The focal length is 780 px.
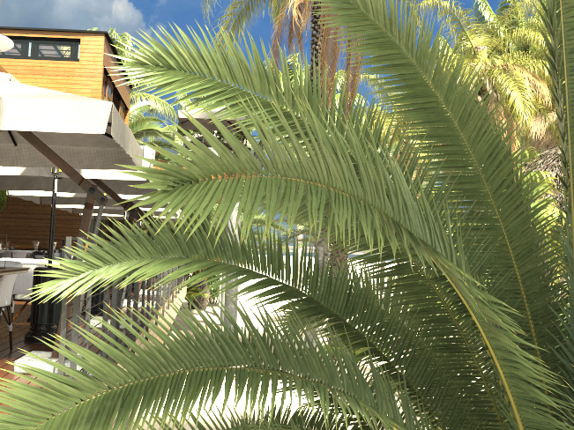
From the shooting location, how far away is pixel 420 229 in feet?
9.05

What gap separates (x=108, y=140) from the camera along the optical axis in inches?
280

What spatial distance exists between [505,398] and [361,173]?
156 centimetres

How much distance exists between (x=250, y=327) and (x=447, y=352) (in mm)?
1392

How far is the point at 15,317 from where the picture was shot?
905 cm

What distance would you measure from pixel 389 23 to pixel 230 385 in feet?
7.68

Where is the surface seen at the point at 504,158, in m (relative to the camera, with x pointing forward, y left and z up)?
(4.40, -1.19, 0.32)

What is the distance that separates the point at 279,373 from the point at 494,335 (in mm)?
793

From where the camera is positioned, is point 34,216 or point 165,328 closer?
point 165,328

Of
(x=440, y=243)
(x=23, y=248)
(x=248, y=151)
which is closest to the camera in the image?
(x=248, y=151)

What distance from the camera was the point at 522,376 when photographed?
2.96 metres

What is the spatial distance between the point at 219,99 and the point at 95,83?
1947 centimetres

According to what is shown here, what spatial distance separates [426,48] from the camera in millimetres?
4048

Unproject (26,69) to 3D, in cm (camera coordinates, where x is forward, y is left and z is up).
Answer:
(2167, 744, 416)

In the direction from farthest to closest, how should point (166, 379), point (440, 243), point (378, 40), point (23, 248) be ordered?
1. point (23, 248)
2. point (378, 40)
3. point (440, 243)
4. point (166, 379)

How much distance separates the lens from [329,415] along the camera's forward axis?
4.69m

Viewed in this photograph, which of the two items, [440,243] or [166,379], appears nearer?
[166,379]

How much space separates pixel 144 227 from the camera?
38.9m

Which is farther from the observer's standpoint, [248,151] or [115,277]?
[115,277]

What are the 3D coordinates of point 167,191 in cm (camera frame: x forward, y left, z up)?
(193, 30, 6)

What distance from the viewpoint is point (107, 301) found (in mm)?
5690

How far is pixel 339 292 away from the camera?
3.85m

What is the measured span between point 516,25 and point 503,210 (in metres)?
39.3
